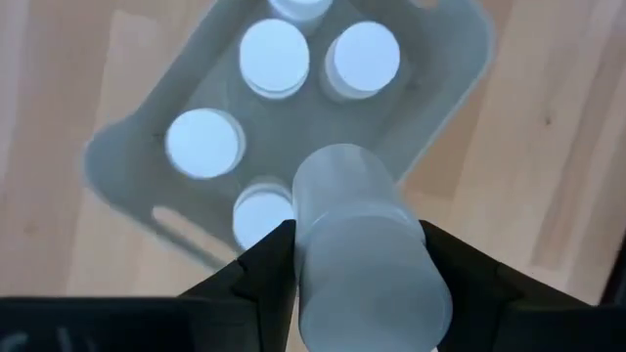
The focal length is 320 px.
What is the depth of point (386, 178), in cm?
11.2
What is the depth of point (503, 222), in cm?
28.6
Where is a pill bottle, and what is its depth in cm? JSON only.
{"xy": [364, 255], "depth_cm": 7.4}
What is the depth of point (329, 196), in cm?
9.7
